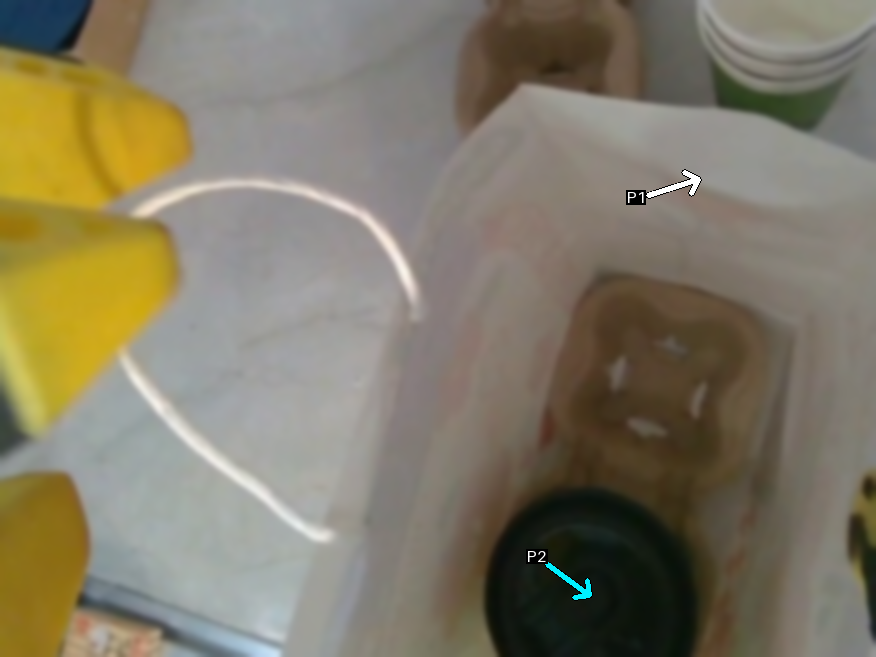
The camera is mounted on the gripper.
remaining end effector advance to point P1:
6.4 inches
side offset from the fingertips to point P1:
right 3.0 inches
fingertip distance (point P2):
10.0 inches
